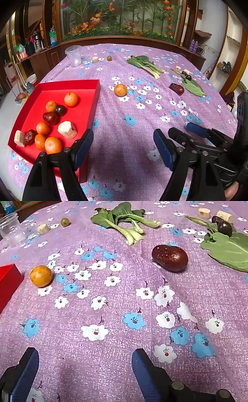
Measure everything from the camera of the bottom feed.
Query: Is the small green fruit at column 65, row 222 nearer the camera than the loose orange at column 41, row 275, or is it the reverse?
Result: loose orange
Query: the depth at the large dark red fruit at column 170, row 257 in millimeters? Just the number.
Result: 198
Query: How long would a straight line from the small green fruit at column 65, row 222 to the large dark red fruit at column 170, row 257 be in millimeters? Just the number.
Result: 312
